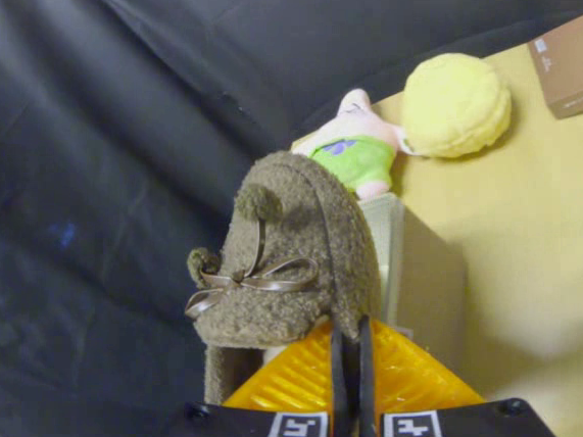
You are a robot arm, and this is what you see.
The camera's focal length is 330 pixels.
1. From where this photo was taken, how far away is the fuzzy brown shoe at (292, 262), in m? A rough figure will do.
0.14 metres
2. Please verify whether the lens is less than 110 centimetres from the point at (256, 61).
yes
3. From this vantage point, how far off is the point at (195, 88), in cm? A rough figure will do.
80 centimetres
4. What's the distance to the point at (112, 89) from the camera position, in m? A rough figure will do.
0.69 metres
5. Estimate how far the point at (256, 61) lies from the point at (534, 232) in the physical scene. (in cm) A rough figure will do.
73 centimetres
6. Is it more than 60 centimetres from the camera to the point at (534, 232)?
no
